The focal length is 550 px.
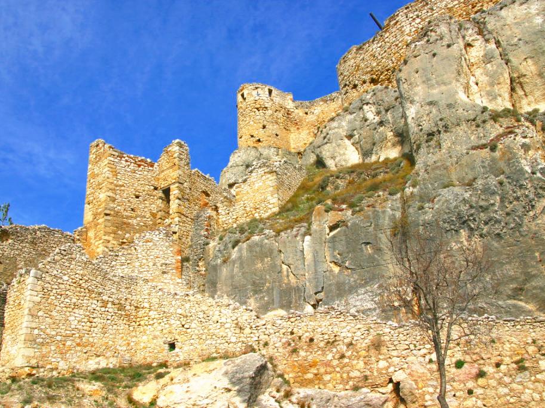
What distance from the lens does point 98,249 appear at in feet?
74.6

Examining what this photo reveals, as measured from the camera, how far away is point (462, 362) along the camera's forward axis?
1303cm

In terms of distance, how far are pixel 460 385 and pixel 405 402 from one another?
1.34 m

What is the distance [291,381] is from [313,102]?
954 inches

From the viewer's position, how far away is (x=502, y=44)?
867 inches

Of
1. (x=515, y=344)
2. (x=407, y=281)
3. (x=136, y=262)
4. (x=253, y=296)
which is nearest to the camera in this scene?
(x=515, y=344)

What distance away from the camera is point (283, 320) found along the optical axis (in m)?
16.0

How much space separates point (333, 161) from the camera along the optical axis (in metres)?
26.3

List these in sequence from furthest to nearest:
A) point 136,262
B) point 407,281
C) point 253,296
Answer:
1. point 136,262
2. point 253,296
3. point 407,281

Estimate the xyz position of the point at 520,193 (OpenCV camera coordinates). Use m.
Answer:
(7.30, -0.30, 16.05)

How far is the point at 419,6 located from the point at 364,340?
62.6 feet

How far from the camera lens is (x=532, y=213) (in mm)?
15604

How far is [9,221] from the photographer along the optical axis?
36174 mm

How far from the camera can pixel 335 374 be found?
14292 millimetres

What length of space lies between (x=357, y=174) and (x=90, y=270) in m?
11.2

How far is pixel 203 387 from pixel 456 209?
901cm

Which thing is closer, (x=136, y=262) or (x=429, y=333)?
(x=429, y=333)

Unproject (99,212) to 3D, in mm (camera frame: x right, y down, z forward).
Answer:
(-7435, 386, 23640)

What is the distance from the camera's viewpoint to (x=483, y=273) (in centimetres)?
1510

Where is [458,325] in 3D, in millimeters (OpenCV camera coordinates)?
(4619, 3030, 13572)

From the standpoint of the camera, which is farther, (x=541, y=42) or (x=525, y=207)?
(x=541, y=42)

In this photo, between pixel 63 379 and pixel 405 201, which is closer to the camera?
pixel 63 379

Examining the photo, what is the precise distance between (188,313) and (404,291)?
6.87 meters
